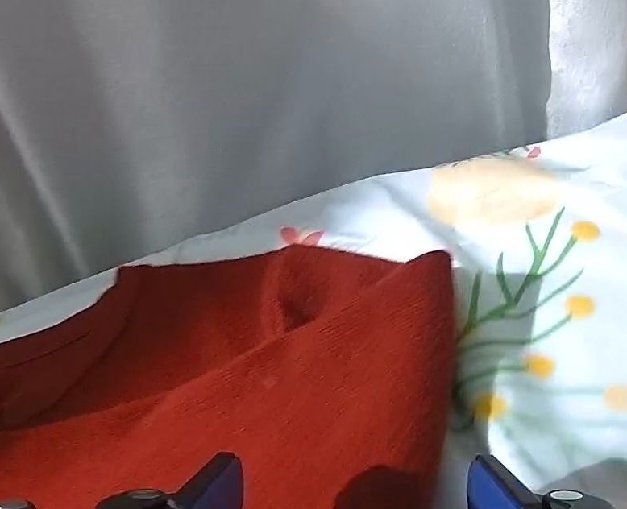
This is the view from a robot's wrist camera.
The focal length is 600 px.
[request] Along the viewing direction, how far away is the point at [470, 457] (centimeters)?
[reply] 17.4cm
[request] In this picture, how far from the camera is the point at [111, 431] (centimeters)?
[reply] 23.8cm
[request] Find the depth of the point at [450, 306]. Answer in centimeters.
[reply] 20.6cm
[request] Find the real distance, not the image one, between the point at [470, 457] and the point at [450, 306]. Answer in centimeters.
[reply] 5.5cm
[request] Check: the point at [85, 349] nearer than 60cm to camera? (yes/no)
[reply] Yes
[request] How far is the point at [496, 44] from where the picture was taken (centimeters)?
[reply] 33.3cm
